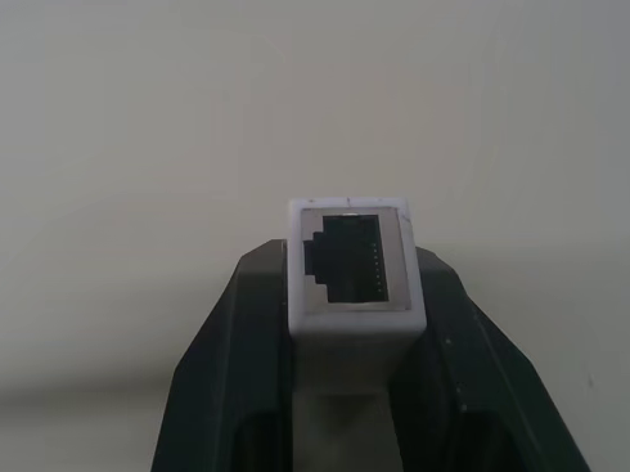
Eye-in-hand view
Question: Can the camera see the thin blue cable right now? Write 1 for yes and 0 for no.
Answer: 0

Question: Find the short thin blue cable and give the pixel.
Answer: Not in frame.

